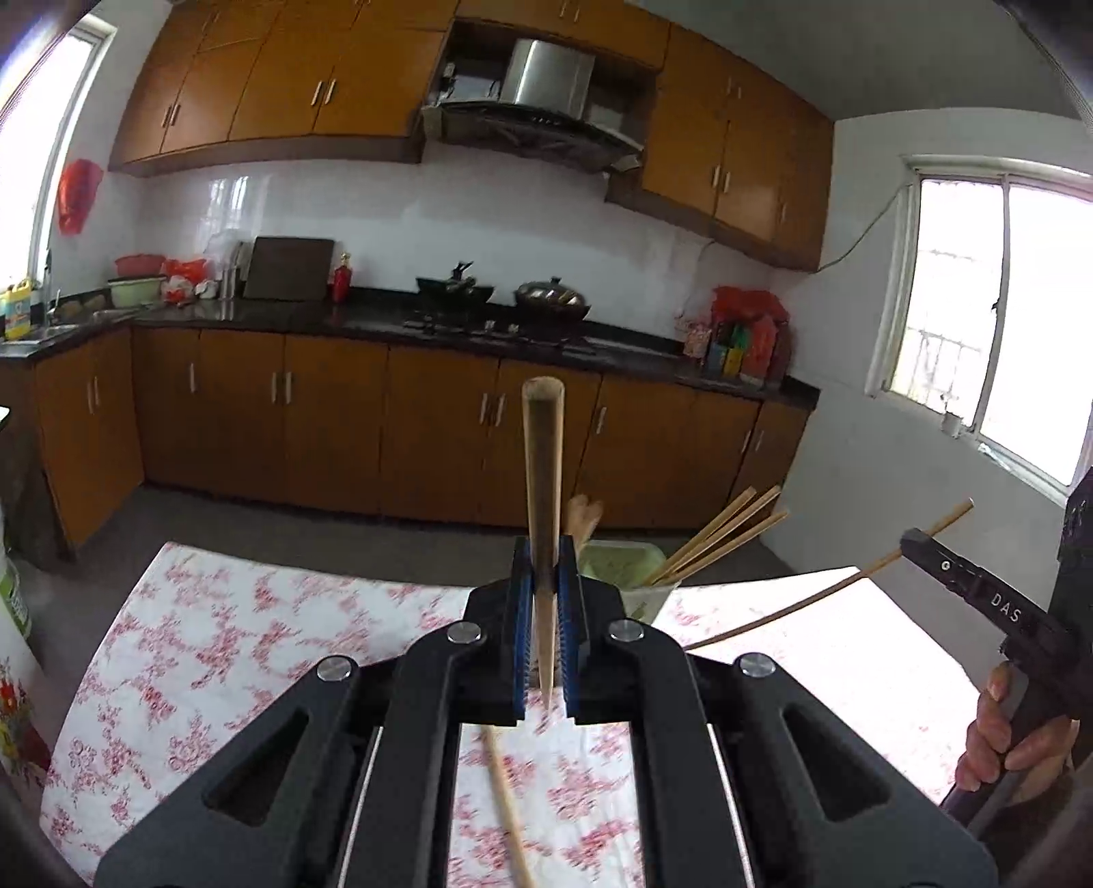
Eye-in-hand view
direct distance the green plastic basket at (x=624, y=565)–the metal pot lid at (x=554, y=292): 136.0 cm
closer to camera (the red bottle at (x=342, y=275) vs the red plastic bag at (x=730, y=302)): the red bottle
